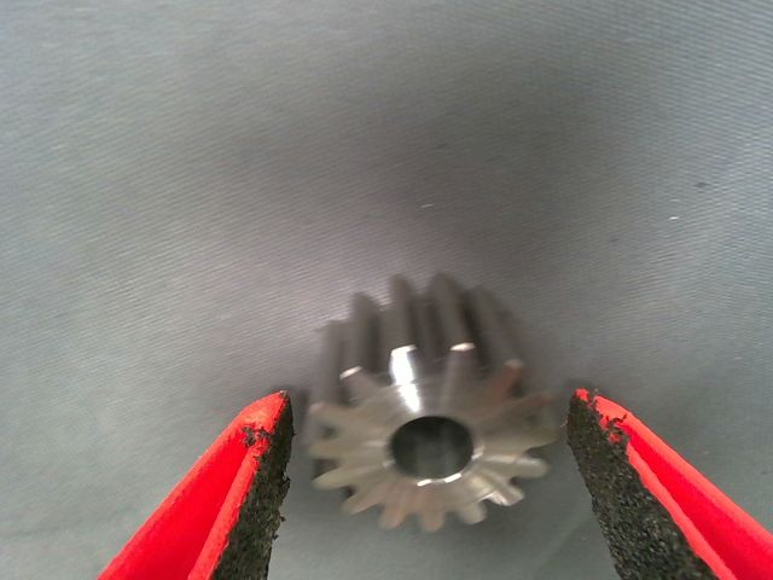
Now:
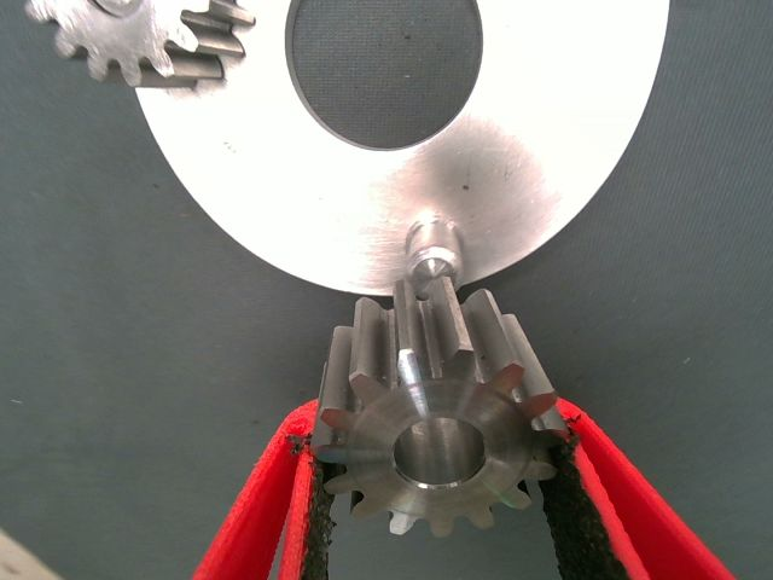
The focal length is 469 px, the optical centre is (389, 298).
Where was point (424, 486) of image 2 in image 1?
moved
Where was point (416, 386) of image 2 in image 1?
moved
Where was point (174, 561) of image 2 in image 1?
out of view
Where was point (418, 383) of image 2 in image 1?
moved
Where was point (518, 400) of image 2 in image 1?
on the gripper
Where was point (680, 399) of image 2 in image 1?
out of view
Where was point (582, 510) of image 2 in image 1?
on the gripper
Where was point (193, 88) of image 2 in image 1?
out of view
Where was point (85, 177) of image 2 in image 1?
out of view
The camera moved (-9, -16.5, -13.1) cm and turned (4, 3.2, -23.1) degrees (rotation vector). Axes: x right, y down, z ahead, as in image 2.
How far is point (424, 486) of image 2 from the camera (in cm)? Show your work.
In image 1: it moved, so can't triangulate
Depth by eye ≈ 8.0 cm
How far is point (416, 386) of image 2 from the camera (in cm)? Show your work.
In image 1: it moved, so can't triangulate
Depth by eye ≈ 7.1 cm
